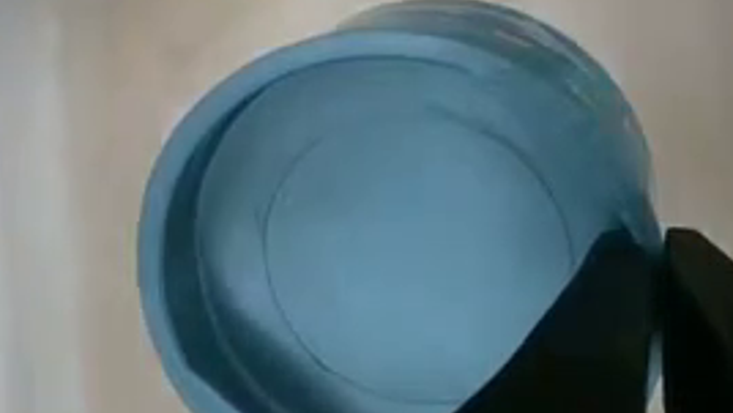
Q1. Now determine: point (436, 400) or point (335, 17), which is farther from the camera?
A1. Point (335, 17).

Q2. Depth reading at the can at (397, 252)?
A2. Approximately 0.122 metres.

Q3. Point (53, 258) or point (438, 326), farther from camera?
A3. Point (53, 258).

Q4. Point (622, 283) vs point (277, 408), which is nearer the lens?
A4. Point (622, 283).

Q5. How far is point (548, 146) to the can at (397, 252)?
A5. Approximately 0.026 metres.

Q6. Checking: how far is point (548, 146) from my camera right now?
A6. Approximately 0.107 metres.

